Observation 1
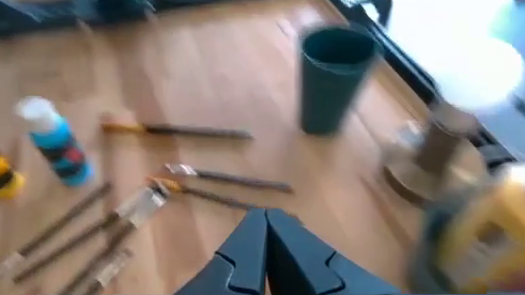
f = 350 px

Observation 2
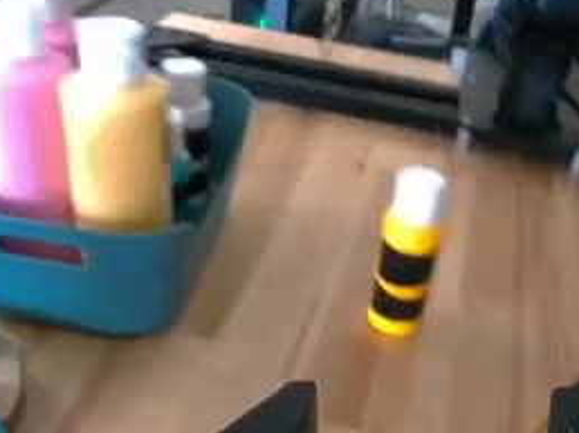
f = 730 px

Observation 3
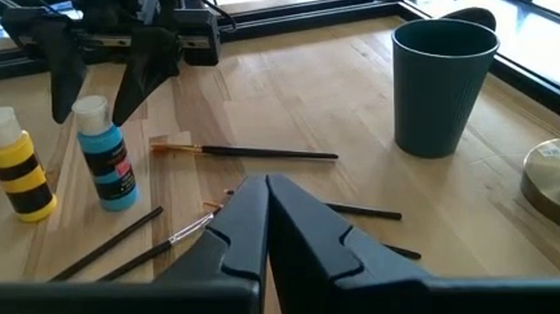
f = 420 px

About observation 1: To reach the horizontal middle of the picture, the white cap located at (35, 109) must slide right.
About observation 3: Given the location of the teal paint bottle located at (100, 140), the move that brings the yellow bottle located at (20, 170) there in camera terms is 6.7 cm right, 2.4 cm up and 0.8 cm back.
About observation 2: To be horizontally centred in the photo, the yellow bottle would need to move right.
